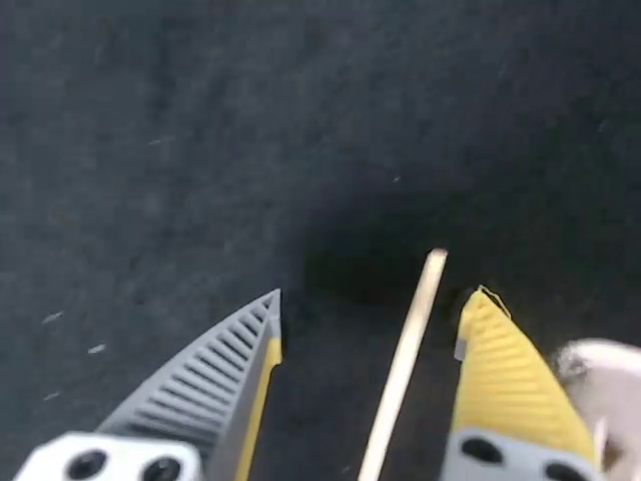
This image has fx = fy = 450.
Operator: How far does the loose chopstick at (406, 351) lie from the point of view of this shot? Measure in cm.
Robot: 13.3 centimetres.
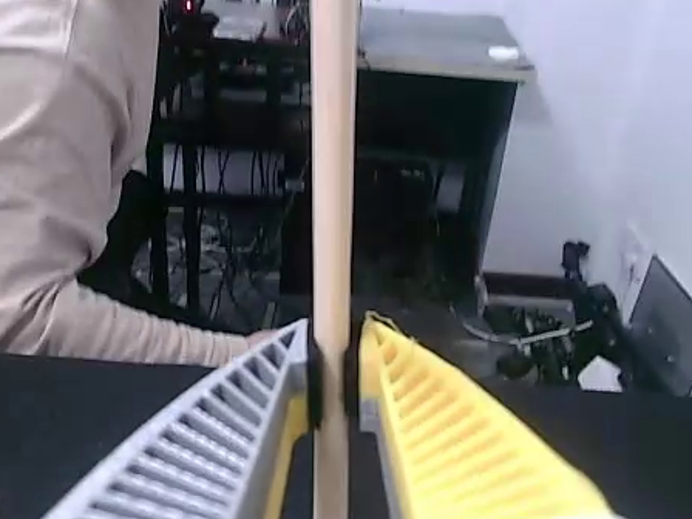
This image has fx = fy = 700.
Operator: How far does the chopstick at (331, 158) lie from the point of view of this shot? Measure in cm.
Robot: 11.8 centimetres.
